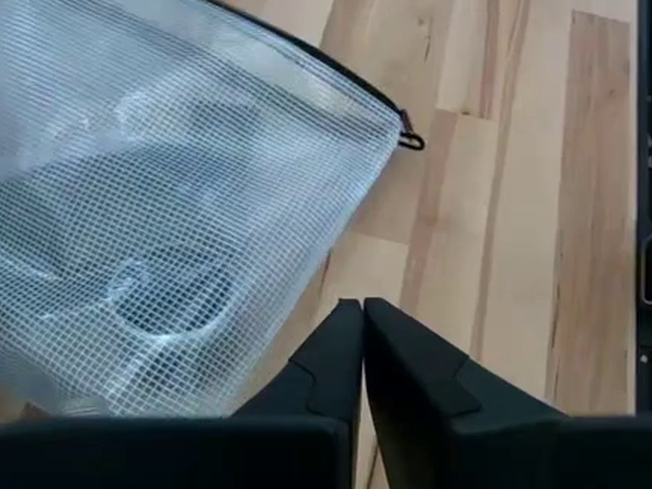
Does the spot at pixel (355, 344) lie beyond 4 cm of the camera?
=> Yes.
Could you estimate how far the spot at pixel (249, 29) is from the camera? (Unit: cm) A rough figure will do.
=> 30 cm.
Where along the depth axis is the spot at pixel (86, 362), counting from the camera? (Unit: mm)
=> 209 mm.
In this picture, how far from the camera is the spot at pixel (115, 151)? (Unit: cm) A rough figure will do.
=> 27 cm.
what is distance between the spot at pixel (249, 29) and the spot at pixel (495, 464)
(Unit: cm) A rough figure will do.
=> 31 cm.
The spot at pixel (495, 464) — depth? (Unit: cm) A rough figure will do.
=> 5 cm.
